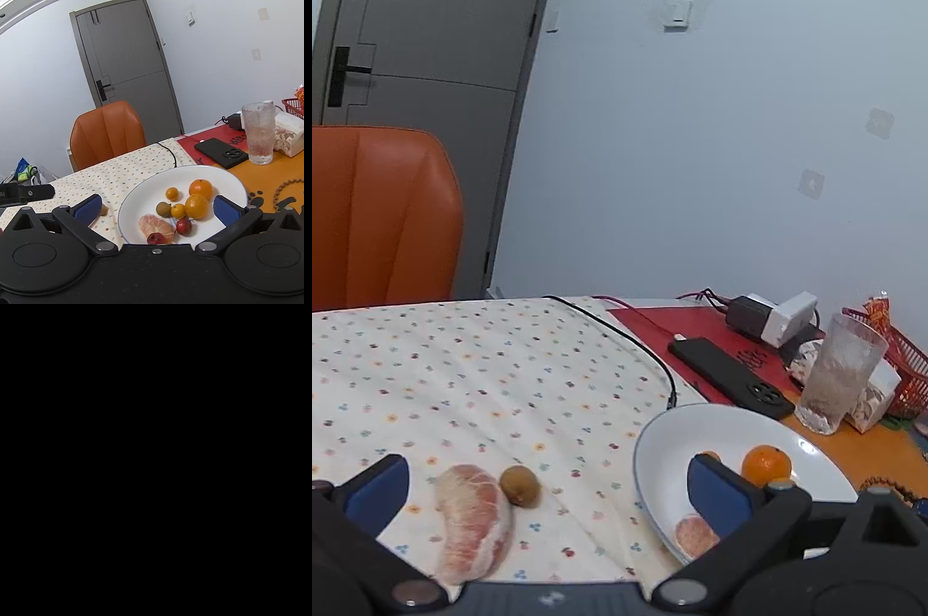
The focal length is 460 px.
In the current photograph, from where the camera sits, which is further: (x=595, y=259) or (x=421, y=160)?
(x=595, y=259)

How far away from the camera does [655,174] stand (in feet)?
4.02

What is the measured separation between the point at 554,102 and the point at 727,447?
1.55 m

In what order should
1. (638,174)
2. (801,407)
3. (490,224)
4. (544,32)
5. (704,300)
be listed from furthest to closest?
(490,224), (544,32), (638,174), (704,300), (801,407)

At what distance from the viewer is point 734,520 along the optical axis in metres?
0.10

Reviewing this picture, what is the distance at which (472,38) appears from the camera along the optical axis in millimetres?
1525

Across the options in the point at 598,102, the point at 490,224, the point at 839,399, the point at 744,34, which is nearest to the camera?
the point at 839,399

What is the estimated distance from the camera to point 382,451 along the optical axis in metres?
0.28

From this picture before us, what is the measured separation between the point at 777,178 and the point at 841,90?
10.05 inches

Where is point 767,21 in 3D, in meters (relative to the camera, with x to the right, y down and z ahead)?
(0.373, -0.676, 0.881)

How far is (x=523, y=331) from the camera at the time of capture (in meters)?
0.51

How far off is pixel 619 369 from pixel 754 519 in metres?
0.41

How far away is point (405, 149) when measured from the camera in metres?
0.84

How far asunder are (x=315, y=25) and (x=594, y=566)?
1.82 meters

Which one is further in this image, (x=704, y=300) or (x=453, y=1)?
(x=453, y=1)

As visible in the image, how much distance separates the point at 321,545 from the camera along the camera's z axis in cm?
6.0

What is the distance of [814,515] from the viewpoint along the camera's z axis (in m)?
0.09

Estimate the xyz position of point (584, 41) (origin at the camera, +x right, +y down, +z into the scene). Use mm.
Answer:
(-91, -957, 1431)

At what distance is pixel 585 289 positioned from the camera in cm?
150.9

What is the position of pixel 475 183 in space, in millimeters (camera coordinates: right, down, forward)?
(-605, -543, 1844)

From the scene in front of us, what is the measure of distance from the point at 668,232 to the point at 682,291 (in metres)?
0.16

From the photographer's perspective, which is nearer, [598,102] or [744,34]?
[744,34]

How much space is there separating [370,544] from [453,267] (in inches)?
34.33
